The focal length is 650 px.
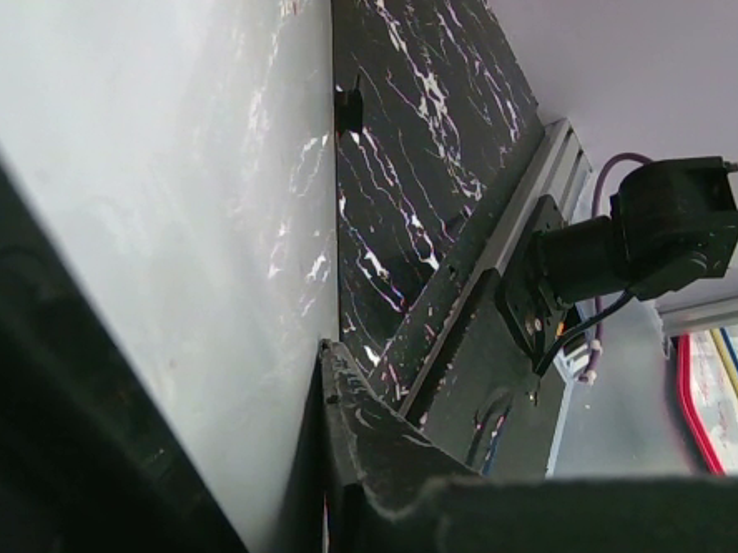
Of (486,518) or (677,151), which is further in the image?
(677,151)

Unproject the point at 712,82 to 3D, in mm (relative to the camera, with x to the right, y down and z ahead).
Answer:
(371, -211, 718)

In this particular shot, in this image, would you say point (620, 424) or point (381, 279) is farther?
point (620, 424)

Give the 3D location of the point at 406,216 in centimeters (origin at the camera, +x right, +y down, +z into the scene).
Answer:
(2.1, -3.5, 37.8)

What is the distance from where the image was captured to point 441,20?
1.594 feet

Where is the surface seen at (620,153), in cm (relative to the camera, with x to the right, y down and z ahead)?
(29.7, -14.7, 78.4)

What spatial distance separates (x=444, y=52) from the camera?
478 millimetres

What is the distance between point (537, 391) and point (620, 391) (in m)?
0.17

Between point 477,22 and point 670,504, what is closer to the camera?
point 670,504

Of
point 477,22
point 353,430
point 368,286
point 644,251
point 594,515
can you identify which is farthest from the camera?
point 477,22

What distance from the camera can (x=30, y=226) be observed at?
0.198 ft

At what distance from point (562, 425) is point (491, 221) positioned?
153 millimetres

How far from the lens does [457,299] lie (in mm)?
409

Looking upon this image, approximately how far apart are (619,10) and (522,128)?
0.769 ft

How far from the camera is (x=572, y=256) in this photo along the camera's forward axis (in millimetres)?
511

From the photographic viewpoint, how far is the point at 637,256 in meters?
0.49

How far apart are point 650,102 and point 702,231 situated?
34.9cm

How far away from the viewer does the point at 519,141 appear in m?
0.57

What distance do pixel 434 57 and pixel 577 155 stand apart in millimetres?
291

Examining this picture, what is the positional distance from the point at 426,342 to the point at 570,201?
324 millimetres

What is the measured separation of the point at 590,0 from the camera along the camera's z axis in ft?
2.31

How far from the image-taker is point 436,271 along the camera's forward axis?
0.39 m

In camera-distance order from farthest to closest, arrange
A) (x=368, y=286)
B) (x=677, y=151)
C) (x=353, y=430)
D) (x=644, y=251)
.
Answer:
1. (x=677, y=151)
2. (x=644, y=251)
3. (x=368, y=286)
4. (x=353, y=430)
